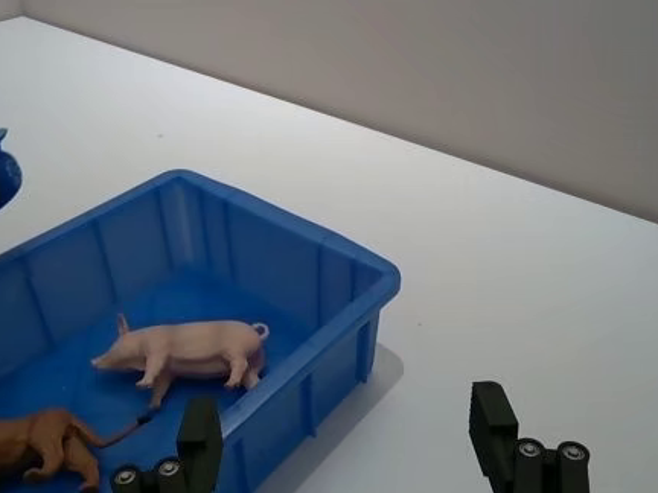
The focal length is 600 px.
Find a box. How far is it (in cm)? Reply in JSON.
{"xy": [0, 343], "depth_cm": 32.7}
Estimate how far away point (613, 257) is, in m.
0.435
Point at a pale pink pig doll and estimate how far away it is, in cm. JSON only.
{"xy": [203, 350], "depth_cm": 32.4}
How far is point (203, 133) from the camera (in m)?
0.583
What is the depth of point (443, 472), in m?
0.298
